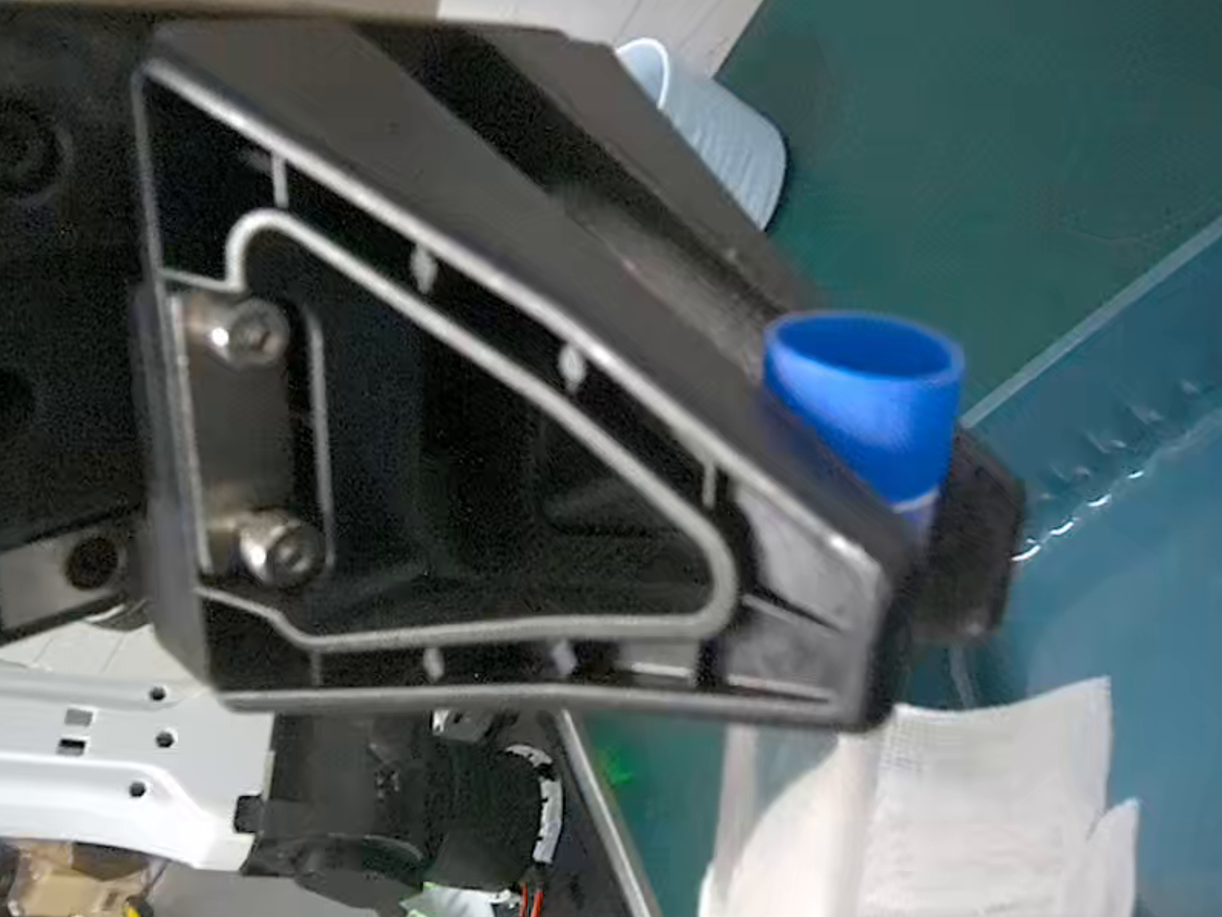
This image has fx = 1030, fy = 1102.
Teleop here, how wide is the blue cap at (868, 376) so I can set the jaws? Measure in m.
0.016 m.
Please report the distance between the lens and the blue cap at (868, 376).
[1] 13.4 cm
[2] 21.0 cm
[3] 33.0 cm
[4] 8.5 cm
4
